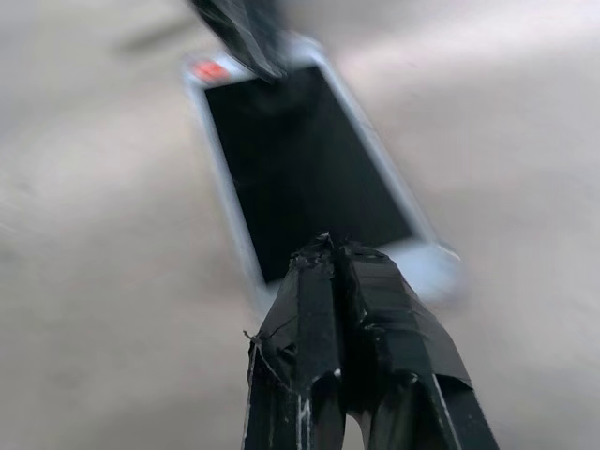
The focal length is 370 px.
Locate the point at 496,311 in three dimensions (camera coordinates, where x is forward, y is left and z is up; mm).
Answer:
(99, -54, -24)

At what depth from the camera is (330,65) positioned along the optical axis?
0.146m

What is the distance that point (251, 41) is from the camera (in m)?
0.128

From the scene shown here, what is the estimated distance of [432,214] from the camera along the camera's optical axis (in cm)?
11.4

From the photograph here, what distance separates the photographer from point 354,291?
68 millimetres

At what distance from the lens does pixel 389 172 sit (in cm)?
12.2

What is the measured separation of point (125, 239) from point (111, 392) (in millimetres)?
46

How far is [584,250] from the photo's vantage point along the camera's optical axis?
0.106m

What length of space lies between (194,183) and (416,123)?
8.1cm

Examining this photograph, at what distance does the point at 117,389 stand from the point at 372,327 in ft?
0.246

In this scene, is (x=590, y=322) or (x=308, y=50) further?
(x=308, y=50)

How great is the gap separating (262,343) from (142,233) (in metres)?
0.074

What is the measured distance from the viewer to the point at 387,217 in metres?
0.113

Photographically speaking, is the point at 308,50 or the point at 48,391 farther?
the point at 308,50

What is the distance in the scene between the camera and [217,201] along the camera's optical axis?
0.399 ft

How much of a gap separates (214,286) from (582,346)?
0.327 feet

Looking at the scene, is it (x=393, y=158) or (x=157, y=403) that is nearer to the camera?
(x=157, y=403)

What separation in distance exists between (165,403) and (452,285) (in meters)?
0.082

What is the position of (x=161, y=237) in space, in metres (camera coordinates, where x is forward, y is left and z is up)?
(0.118, 0.043, -0.004)

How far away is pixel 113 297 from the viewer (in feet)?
0.363

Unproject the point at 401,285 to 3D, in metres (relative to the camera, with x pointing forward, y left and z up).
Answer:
(0.071, -0.020, -0.012)
